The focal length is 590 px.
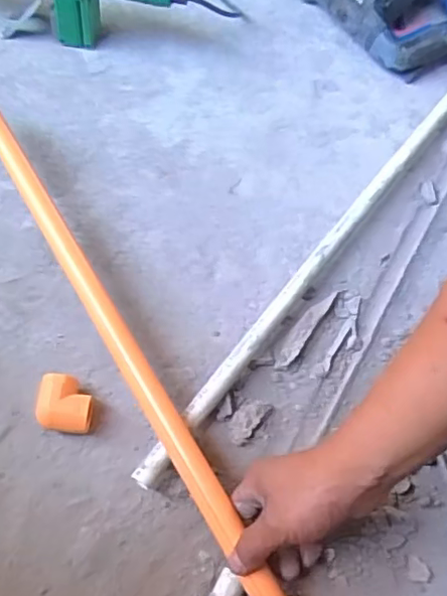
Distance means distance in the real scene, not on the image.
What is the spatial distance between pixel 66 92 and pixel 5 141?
186 mm

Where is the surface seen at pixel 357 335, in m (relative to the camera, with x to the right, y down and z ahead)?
(0.141, 0.040, 0.624)

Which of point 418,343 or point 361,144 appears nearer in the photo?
point 418,343

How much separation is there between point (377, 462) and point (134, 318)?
0.988 feet

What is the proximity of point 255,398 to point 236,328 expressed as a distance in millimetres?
79

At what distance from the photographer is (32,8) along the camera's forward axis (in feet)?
2.63

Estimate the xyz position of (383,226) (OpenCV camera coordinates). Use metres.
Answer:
(0.184, -0.083, 0.688)

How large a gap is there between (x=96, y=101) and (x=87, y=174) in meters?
0.12

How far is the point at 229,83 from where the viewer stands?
788 mm

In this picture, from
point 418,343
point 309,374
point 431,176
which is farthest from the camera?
point 431,176

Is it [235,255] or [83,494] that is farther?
[235,255]

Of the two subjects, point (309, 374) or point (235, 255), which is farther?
point (235, 255)

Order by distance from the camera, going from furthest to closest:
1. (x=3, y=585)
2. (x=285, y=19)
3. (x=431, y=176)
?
(x=285, y=19) > (x=431, y=176) > (x=3, y=585)

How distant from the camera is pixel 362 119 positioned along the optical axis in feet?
2.58

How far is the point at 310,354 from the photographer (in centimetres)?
60.6

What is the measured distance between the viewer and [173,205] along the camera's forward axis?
69.2 centimetres

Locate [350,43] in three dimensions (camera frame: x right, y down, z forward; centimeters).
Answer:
(18.0, -35.9, 83.8)

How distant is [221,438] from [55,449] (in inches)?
6.14

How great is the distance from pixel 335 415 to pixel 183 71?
0.50 m

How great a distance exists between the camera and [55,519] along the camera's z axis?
0.52 metres

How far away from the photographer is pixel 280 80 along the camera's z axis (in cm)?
80.9

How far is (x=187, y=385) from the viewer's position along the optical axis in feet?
1.94

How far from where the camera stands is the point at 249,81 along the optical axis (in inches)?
31.30
